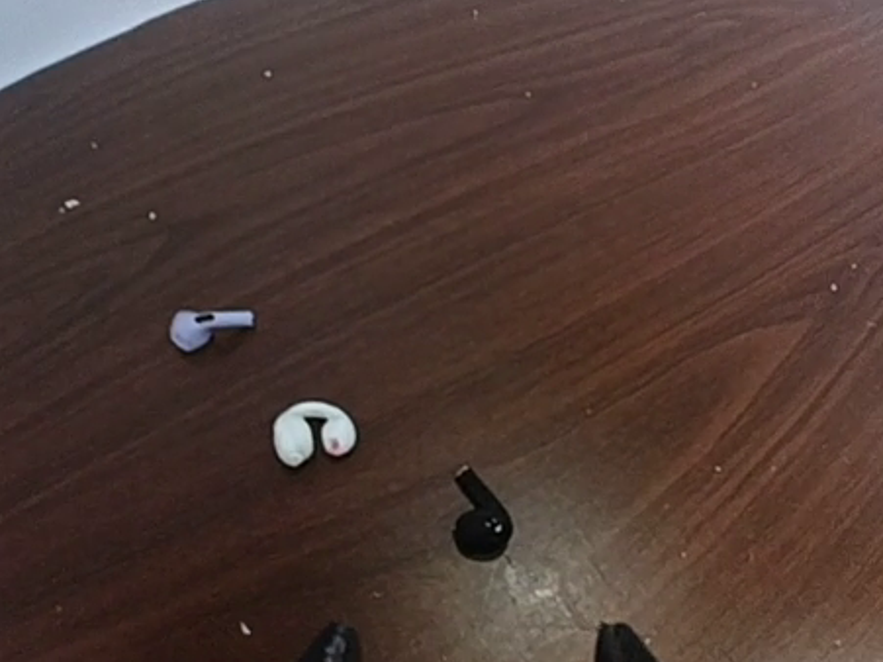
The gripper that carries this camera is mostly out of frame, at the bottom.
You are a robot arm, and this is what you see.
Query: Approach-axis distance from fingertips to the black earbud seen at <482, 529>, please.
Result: 3.7 inches
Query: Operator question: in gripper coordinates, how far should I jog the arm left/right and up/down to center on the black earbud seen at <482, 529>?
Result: right: 0.1 inches, then down: 2.4 inches
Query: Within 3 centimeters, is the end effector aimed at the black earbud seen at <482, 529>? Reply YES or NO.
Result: NO
